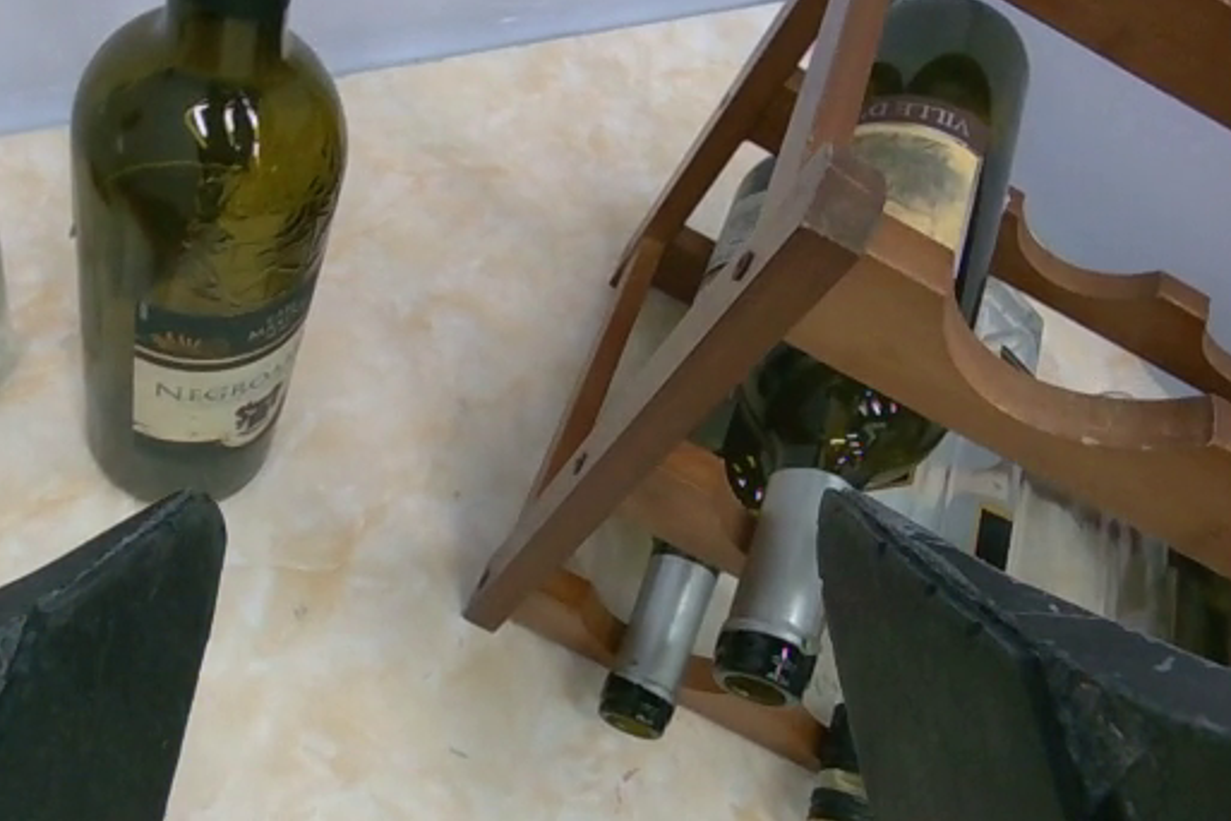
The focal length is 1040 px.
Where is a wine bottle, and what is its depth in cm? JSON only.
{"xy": [205, 126], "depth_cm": 25.8}
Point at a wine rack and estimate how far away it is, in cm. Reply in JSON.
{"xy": [1189, 466], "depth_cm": 23.9}
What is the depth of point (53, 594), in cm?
10.2
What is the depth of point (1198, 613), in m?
0.511
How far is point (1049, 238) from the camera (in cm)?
76.6
